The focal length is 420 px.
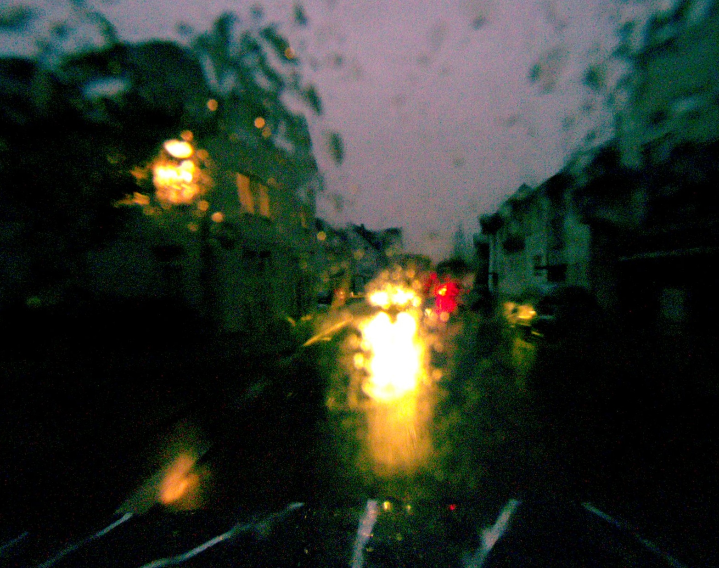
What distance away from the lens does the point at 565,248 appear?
72.0ft

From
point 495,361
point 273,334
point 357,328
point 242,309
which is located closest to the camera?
point 495,361

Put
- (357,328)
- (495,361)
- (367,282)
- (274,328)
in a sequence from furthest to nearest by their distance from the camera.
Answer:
(367,282) > (357,328) > (274,328) > (495,361)

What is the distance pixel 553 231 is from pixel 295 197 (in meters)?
14.7

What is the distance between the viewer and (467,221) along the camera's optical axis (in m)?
34.6

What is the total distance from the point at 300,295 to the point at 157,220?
24.5ft

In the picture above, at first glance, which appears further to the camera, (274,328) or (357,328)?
(357,328)

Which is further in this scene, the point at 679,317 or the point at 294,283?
the point at 294,283

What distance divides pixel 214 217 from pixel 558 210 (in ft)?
61.3

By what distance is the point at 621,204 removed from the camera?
13.4 metres

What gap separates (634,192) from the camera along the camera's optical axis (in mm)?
12635

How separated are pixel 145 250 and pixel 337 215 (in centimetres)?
6625

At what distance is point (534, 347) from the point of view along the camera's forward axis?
10749 millimetres

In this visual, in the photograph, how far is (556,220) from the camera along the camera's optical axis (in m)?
23.4

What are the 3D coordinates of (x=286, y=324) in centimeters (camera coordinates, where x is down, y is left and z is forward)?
(166, 299, 1727)

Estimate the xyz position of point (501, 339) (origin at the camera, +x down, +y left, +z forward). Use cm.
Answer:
(168, -426, 1244)

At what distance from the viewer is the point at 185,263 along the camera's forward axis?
41.4 ft

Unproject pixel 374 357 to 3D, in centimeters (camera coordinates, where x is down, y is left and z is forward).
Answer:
(171, -35, 975)

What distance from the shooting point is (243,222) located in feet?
44.7

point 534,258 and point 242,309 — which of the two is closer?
point 242,309

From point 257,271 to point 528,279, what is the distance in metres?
20.5

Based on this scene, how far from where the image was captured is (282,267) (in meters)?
16.9

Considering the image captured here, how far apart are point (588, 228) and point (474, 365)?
13815 millimetres
